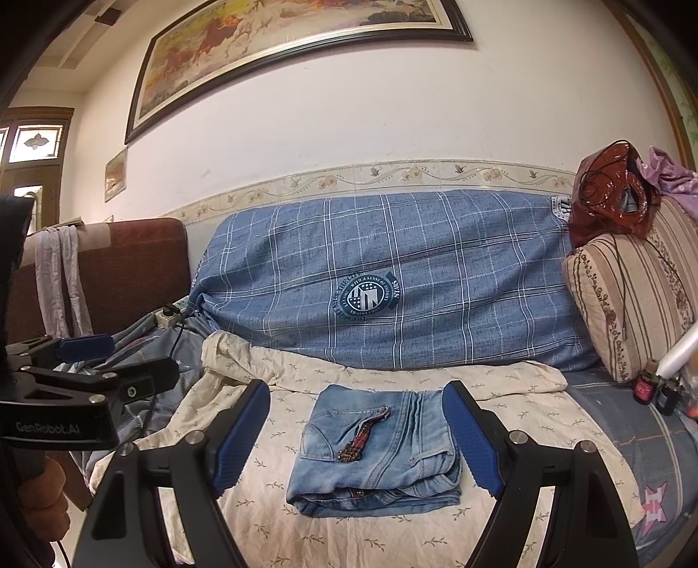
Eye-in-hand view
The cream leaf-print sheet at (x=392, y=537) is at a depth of 22.1 centimetres.
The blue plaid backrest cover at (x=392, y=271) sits 63.5 centimetres from the camera.
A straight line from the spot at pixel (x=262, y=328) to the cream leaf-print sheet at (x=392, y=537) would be 52.8 centimetres long.
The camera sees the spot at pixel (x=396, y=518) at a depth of 24.6 centimetres.
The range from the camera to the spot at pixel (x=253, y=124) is 86.7 centimetres.
